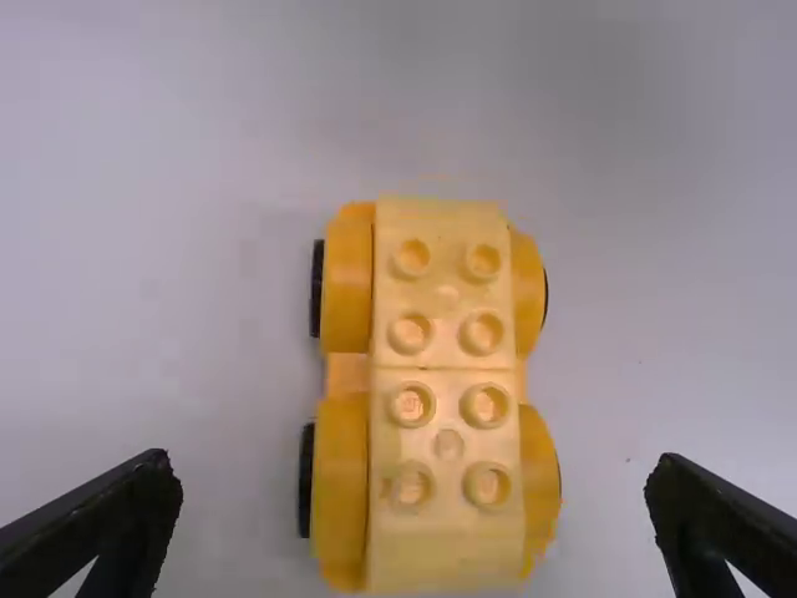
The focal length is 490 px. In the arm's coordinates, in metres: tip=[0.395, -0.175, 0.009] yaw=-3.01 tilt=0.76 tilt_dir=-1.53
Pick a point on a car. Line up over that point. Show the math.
Car: at (446, 410)
Where the gripper would land: (411, 480)
Offset right in the image ~ 0.007 m
Offset up in the image ~ 0.014 m
Image right, in the arm's axes = (cos(yaw), sin(yaw)) = (cos(-3.01), sin(-3.01)) = (-0.991, -0.131)
Image up, in the arm's axes = (-sin(yaw), cos(yaw)) = (0.131, -0.991)
Move = offset right * image right + offset up * image up = 0.007 * (-0.991, -0.131) + 0.014 * (0.131, -0.991) = (-0.005, -0.015) m
Target = tip + move = (0.395, -0.175) + (-0.005, -0.015) = (0.390, -0.190) m
Length of the move = sqrt((-0.005)**2 + (-0.015)**2) = 0.016 m
Lined up before the move (within 0.02 m)? 0.016 < 0.02, so yes
